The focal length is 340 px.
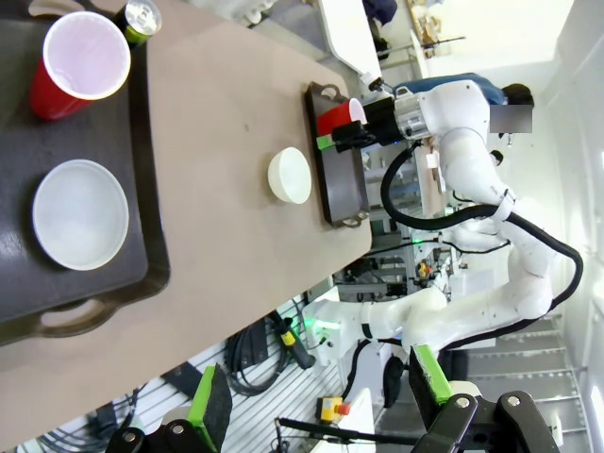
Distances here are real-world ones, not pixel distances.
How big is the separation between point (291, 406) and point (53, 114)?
3.027 feet

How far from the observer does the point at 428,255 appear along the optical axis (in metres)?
2.426

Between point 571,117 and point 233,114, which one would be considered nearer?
point 233,114

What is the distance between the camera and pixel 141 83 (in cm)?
40.2

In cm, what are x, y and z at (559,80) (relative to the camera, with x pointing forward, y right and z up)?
(331.7, 343.8, 202.0)

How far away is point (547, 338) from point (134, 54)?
17.349 ft

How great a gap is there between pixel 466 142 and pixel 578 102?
4.191 metres

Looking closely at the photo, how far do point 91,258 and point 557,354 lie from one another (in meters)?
5.167

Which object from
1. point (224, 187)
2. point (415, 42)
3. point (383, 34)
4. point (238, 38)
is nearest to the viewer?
point (224, 187)

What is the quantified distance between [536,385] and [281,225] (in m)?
4.421

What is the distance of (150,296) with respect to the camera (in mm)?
394

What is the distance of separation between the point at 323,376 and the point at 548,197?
4575mm

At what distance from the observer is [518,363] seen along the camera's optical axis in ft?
12.069

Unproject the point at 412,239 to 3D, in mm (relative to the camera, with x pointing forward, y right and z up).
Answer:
(2131, 716, -47)

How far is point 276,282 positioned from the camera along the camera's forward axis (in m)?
0.670

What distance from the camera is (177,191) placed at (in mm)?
479

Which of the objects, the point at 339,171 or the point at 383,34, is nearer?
the point at 339,171

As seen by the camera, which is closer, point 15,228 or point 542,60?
point 15,228

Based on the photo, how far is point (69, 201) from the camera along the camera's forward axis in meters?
0.327

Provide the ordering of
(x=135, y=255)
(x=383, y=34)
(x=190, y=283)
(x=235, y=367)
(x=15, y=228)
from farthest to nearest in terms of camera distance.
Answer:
(x=383, y=34) > (x=235, y=367) > (x=190, y=283) > (x=135, y=255) > (x=15, y=228)

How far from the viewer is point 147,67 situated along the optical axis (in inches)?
15.78

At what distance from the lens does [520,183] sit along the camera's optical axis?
13.515ft

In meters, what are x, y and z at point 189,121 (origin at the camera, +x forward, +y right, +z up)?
(0.503, -0.178, 0.175)
